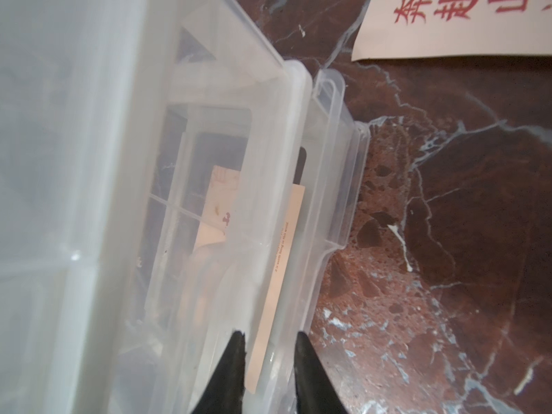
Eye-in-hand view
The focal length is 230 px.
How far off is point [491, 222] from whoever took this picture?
0.122 meters
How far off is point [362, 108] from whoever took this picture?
0.159 meters
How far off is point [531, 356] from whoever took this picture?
0.111 meters
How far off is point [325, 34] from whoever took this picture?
0.177 meters
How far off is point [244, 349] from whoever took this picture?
0.087 meters
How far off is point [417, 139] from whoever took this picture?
0.141 meters
